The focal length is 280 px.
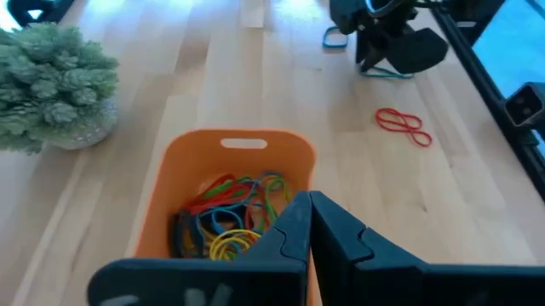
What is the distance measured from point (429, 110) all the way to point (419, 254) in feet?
0.698

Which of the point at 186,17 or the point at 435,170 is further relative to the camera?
the point at 186,17

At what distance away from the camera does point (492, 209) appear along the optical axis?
0.308 meters

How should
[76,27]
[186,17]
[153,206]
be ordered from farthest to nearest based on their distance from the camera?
[186,17] → [76,27] → [153,206]

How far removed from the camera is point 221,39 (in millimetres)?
484

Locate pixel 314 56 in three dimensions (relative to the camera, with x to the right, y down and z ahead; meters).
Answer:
(0.066, -0.166, 0.457)

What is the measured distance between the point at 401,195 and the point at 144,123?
344 millimetres

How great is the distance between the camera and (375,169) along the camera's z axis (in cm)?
33.8

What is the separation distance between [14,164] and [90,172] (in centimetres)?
10.2

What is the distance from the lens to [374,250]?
0.062 m

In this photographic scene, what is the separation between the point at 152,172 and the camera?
0.335 m

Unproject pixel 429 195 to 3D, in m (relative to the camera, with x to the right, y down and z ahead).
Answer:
(0.180, 0.045, 0.318)

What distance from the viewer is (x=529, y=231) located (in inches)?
11.57

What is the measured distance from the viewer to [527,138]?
352 millimetres

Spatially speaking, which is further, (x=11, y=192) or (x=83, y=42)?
(x=11, y=192)

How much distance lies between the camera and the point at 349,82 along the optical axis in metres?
0.424

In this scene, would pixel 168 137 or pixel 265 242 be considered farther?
pixel 168 137

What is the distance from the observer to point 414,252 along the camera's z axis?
282mm

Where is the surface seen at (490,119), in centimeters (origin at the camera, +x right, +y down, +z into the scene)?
(30.2, -5.1, 38.2)

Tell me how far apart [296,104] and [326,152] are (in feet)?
0.294

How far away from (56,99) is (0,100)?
1.66 inches

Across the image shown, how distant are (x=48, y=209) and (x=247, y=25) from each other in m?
0.418

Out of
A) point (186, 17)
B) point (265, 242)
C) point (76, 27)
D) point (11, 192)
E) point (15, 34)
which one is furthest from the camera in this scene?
point (186, 17)
